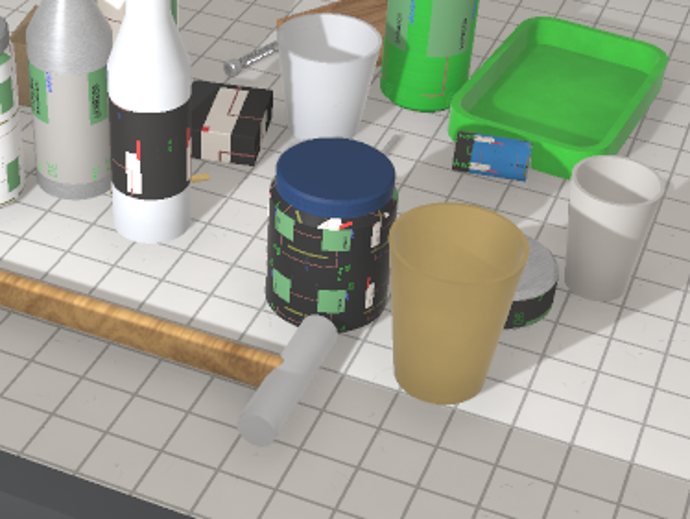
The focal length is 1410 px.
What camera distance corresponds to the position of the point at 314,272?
3.141 feet

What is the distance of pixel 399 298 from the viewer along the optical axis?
2.969 ft

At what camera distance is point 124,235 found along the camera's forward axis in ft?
3.51

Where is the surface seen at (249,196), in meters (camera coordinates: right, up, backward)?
(-0.076, 0.050, -1.126)

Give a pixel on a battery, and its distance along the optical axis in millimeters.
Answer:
(491, 156), 1151 millimeters

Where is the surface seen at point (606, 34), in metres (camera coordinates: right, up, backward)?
(0.243, 0.209, -1.328)

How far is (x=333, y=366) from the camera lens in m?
0.97

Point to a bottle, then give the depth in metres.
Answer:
(150,104), 0.994 metres

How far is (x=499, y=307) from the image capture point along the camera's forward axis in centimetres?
89.4

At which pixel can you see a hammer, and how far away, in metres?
(146, 335), 0.949 metres

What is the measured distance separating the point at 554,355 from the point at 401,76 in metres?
0.34

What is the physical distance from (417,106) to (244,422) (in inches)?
17.24

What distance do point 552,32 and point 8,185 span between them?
0.55 metres

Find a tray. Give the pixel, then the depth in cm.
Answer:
[561,91], 128.8 cm

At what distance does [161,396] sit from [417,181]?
32.9 centimetres

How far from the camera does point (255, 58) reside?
1289mm

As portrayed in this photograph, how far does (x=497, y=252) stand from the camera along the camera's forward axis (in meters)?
0.94

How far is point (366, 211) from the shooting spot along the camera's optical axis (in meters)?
0.94
